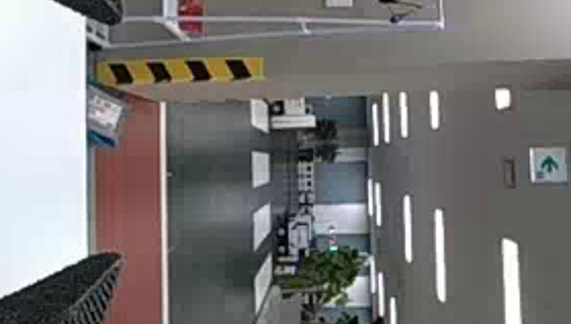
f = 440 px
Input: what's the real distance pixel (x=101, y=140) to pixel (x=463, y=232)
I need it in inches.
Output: 175.7 inches
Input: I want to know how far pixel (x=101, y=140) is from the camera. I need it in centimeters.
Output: 203.4 centimeters
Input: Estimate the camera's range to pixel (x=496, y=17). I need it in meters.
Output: 1.937 meters
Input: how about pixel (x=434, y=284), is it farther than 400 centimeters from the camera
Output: yes
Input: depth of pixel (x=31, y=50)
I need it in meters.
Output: 0.409 meters
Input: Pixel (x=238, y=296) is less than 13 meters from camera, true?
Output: yes
